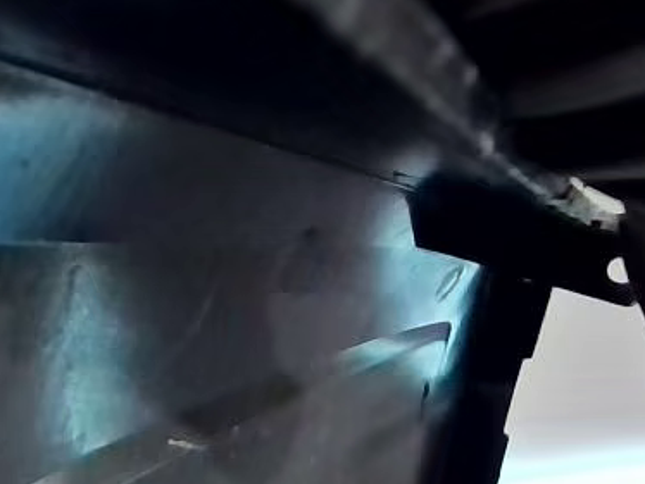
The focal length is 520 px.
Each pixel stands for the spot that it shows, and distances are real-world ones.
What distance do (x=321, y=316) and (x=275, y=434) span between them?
0.02m

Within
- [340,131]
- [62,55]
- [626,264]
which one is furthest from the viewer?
[626,264]

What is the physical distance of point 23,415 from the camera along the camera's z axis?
0.06 meters

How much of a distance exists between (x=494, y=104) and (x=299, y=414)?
6.9 centimetres

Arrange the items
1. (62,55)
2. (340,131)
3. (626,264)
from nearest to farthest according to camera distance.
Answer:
(62,55) → (340,131) → (626,264)

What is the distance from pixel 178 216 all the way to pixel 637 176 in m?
0.06

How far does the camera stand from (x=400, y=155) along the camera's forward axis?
85mm

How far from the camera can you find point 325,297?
0.332 feet

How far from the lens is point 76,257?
64mm

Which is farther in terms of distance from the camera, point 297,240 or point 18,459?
point 297,240

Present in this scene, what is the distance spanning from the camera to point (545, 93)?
0.06 m

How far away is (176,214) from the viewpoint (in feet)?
0.23

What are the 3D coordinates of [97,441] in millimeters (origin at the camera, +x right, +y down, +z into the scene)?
(-31, 28, 72)

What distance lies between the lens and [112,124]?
0.06m

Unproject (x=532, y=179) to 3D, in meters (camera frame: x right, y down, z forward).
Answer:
(0.036, -0.011, 0.090)

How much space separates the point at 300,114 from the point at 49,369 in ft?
0.15

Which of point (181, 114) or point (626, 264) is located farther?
point (626, 264)

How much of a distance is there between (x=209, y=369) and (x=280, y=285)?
1.8 centimetres

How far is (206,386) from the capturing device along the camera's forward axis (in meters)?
0.09

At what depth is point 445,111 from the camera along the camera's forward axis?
0.07 meters

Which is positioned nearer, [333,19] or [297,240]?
[333,19]

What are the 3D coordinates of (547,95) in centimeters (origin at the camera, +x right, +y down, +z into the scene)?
(2.6, -1.7, 6.1)

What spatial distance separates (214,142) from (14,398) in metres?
0.04
